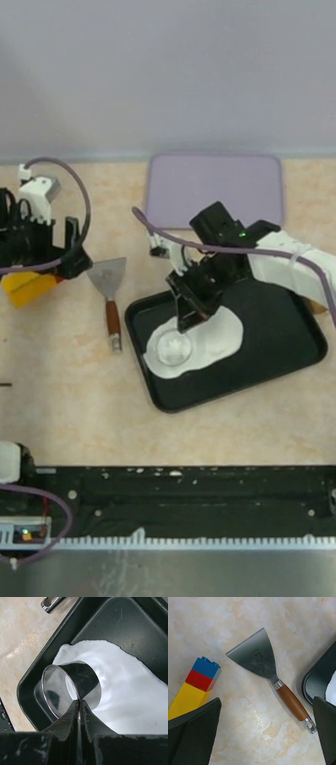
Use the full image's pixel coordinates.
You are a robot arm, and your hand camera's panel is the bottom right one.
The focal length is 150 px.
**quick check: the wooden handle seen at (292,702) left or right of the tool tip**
right

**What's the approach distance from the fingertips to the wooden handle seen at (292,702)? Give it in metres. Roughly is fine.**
0.07

